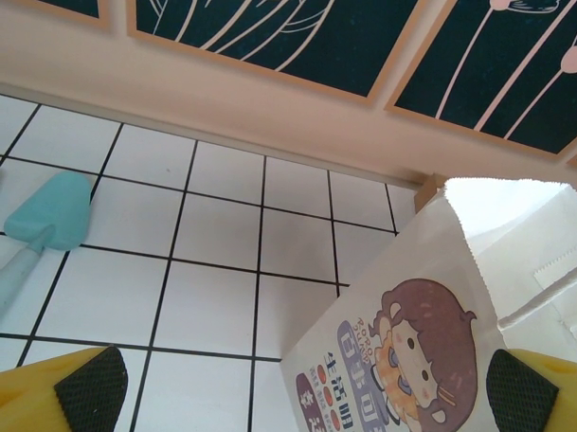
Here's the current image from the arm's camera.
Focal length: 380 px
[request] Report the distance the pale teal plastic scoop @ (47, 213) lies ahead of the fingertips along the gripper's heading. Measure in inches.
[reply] 11.1
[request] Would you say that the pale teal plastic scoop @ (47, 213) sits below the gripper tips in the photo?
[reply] no
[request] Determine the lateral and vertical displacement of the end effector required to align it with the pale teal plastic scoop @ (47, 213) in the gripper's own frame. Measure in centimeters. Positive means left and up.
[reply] [26.6, -8.4]
